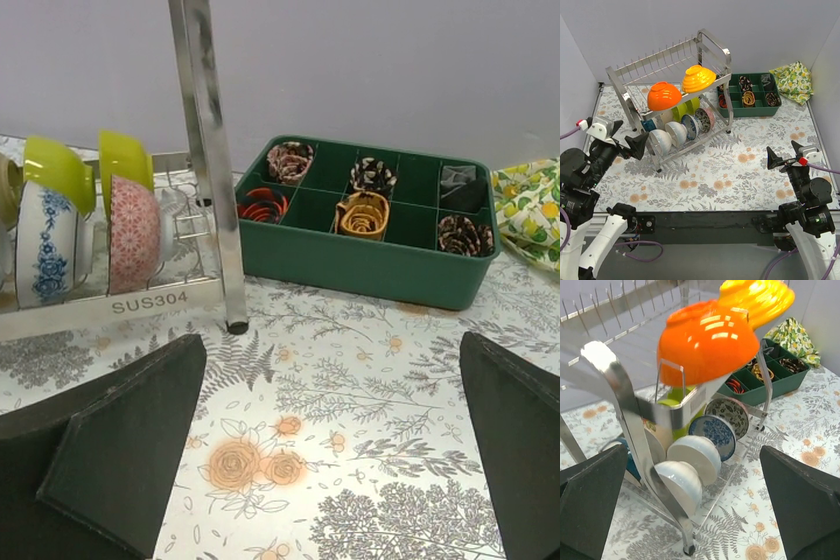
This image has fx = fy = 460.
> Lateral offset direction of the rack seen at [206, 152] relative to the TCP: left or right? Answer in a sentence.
Relative to the end effector, the rack seen at [206, 152] falls on the left.
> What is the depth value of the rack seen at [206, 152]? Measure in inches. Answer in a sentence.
The distance from the camera to the rack seen at [206, 152] comes out to 15.0 in.
